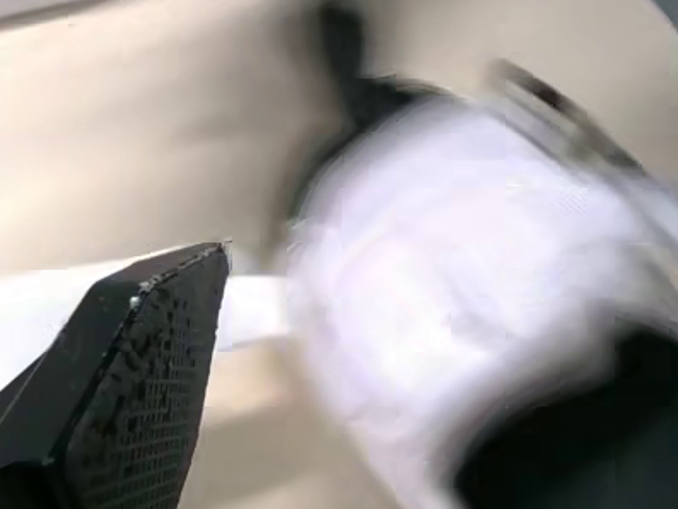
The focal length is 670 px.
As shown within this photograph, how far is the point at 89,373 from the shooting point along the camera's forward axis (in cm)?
6.5

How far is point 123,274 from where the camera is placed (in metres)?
0.080

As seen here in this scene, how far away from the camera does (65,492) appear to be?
0.060 m

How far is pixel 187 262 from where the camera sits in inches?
3.44

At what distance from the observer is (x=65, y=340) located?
0.070 meters

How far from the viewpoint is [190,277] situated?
87 mm

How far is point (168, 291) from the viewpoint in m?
0.079

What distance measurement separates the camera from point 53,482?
0.059m

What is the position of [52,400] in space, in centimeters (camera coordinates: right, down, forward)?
(-2.6, 1.3, 6.3)

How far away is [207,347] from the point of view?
0.314 ft
